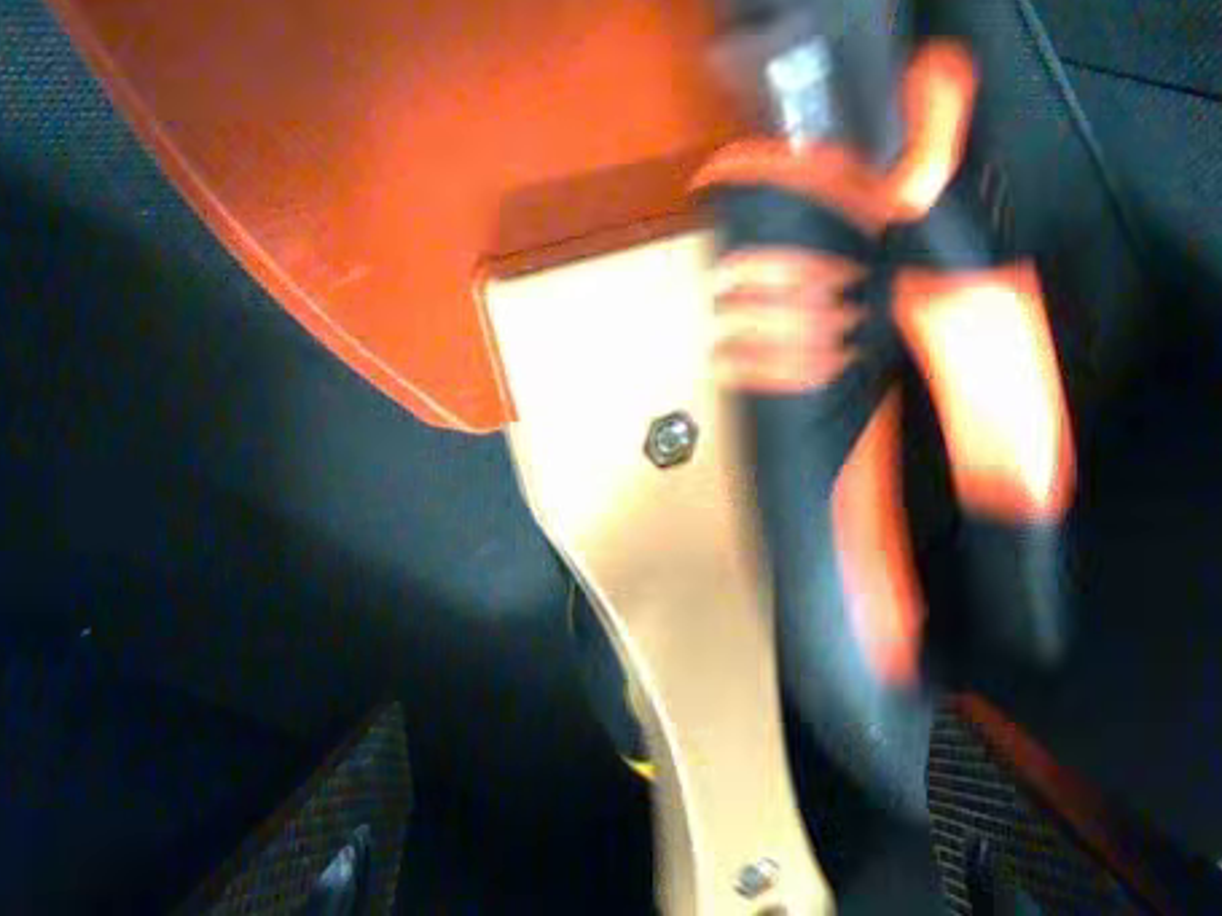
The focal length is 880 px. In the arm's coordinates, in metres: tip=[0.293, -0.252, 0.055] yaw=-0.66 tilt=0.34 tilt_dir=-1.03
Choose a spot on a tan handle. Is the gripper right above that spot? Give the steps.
Tan handle: pixel (686, 568)
Where the gripper would land: (609, 597)
Error right in the image ~ 0.012 m
Error up in the image ~ 0.001 m
Image right, in the arm's axes = (cos(yaw), sin(yaw)) = (cos(-0.66), sin(-0.66)) = (0.790, -0.613)
Image up, in the arm's axes = (-sin(yaw), cos(yaw)) = (0.613, 0.790)
Move = error right * image right + error up * image up = 0.012 * (0.790, -0.613) + 0.001 * (0.613, 0.790) = (0.010, -0.007) m
Target = tip + move = (0.293, -0.252) + (0.010, -0.007) = (0.303, -0.259) m
Length of the move = sqrt(0.010**2 + (-0.007)**2) = 0.012 m
Lined up (within 0.02 m)? 0.012 < 0.02, so yes
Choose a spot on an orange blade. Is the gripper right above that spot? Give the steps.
Orange blade: pixel (433, 138)
Where the gripper would land: (609, 597)
Error right in the image ~ -0.012 m
Error up in the image ~ 0.055 m
Image right, in the arm's axes = (cos(yaw), sin(yaw)) = (cos(-0.66), sin(-0.66)) = (0.790, -0.613)
Image up, in the arm's axes = (-sin(yaw), cos(yaw)) = (0.613, 0.790)
Move = error right * image right + error up * image up = -0.012 * (0.790, -0.613) + 0.055 * (0.613, 0.790) = (0.024, 0.051) m
Target = tip + move = (0.293, -0.252) + (0.024, 0.051) = (0.317, -0.201) m
Length of the move = sqrt(0.024**2 + 0.051**2) = 0.056 m
Lined up (within 0.02 m)? 0.056 >= 0.02, so no
